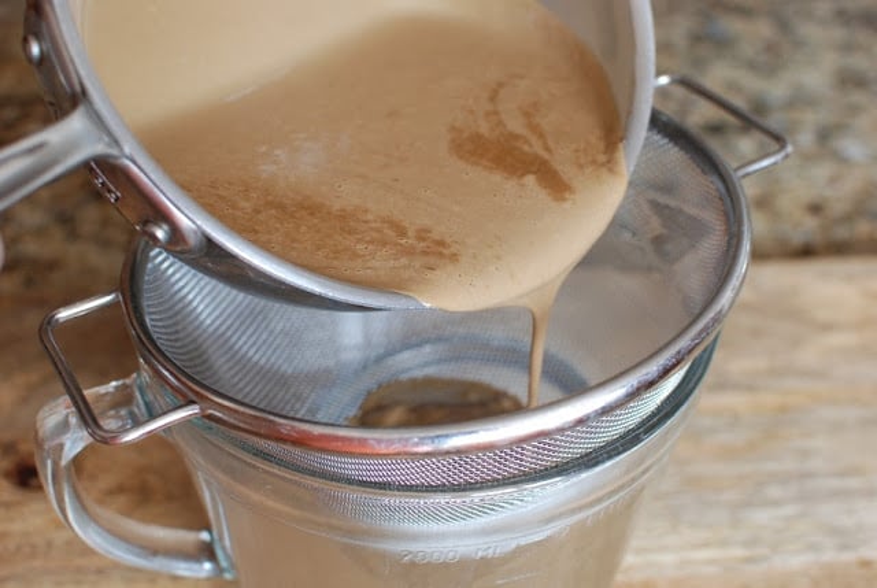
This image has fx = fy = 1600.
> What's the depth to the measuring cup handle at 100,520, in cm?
50.4
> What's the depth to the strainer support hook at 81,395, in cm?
44.2
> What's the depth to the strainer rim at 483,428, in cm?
42.4
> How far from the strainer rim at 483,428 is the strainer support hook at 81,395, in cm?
11.2
